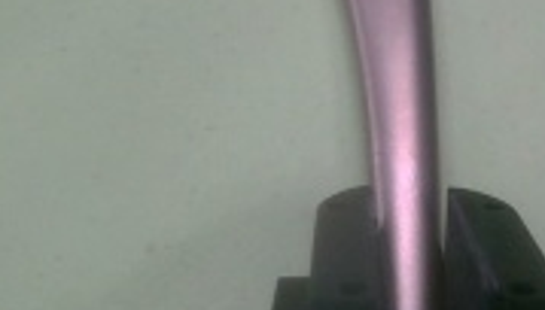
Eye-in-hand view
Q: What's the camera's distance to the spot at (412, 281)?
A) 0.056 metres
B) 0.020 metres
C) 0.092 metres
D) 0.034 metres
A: C) 0.092 metres
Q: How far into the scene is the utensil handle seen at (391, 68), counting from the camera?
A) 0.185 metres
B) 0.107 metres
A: B) 0.107 metres
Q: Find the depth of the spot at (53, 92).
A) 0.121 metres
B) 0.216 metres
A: A) 0.121 metres
